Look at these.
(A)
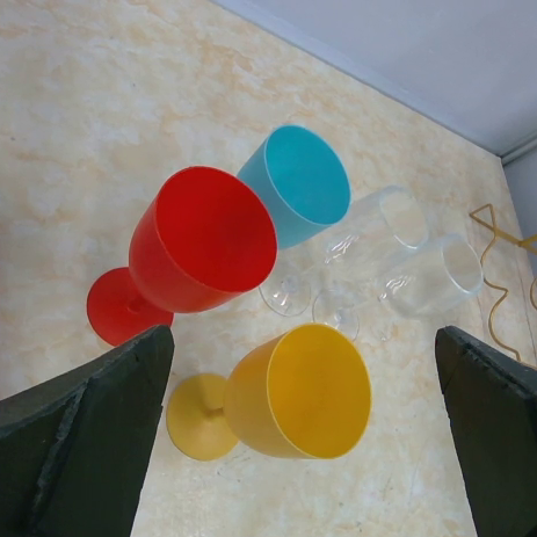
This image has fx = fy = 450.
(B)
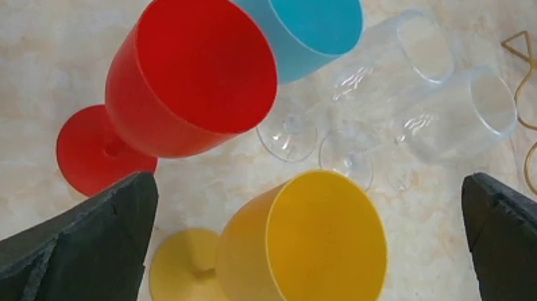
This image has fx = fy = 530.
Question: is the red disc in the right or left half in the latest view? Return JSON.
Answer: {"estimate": "left"}

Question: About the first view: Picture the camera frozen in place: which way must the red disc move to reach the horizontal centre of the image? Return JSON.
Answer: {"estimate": "right"}

